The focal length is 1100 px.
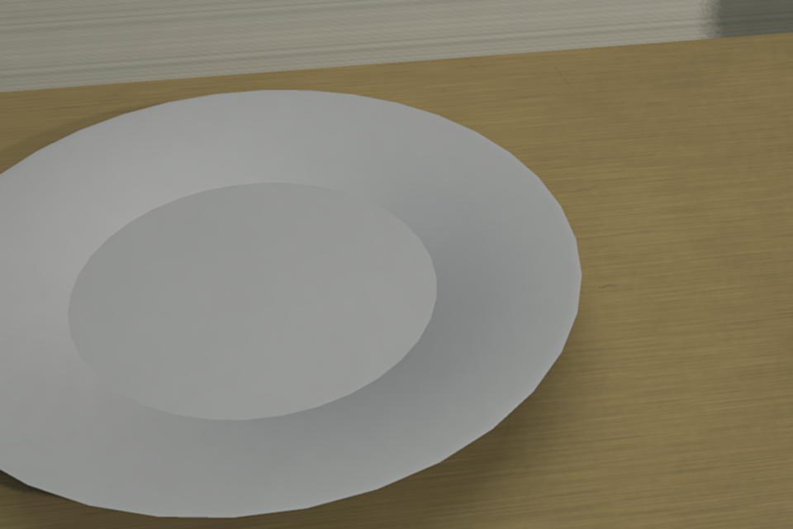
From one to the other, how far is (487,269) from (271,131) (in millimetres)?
106

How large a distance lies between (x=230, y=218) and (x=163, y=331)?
0.06 meters

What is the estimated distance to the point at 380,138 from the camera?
15.21 inches

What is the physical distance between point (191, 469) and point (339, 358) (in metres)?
0.06

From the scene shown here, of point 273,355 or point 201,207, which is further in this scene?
point 201,207

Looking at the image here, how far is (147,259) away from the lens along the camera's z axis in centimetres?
34.8

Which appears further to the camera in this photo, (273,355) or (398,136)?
(398,136)

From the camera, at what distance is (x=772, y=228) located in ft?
1.19

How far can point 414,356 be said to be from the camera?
0.31 meters

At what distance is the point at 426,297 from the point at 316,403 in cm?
5.4

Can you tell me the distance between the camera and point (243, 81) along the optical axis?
1.458 feet

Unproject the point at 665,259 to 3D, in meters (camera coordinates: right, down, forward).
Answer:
(0.086, -0.002, 0.351)

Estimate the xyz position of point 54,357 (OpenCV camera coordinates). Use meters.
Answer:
(-0.096, 0.026, 0.309)

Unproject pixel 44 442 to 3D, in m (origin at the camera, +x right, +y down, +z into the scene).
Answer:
(-0.088, 0.044, 0.275)

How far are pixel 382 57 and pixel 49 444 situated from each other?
1.244ft

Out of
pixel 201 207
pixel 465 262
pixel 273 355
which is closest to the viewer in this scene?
pixel 273 355

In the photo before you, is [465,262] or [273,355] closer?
[273,355]

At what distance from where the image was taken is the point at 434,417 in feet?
0.92

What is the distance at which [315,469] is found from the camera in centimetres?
26.7

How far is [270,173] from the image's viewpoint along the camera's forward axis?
0.38 meters

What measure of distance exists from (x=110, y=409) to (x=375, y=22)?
35.3cm

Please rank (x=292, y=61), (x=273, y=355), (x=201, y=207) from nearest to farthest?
(x=273, y=355)
(x=201, y=207)
(x=292, y=61)

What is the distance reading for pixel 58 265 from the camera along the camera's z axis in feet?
1.12
